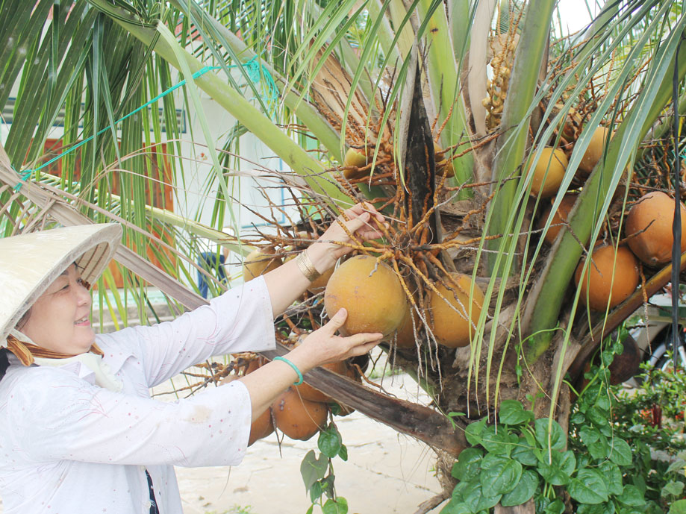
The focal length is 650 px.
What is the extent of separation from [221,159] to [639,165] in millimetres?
1571

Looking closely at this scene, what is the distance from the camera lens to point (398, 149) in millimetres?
1196

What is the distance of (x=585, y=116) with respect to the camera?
150cm

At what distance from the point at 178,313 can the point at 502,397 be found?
1.06 meters

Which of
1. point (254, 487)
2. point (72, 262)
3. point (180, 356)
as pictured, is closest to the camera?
point (72, 262)

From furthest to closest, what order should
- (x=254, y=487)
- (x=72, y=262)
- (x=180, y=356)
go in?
(x=254, y=487) > (x=180, y=356) > (x=72, y=262)

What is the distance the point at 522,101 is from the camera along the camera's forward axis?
1.36 metres

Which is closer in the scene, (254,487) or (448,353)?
(448,353)

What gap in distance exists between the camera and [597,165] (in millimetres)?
1323

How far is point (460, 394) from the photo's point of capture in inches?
65.7

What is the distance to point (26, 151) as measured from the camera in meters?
1.65

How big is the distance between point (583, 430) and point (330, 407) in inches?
26.4

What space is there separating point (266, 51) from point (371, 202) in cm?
120

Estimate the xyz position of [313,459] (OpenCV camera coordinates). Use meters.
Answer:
(-0.08, 0.56, 1.82)

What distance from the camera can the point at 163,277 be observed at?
1557mm

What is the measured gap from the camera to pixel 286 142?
1.56 m

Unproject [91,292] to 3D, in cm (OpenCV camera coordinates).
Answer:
(-68, 10, 179)

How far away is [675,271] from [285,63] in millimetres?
1018

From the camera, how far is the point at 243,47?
70.5 inches

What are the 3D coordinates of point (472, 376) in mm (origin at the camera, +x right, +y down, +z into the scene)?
(329, 302, 1639)

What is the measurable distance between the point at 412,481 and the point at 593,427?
6.91 ft

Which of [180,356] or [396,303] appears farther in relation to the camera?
[180,356]
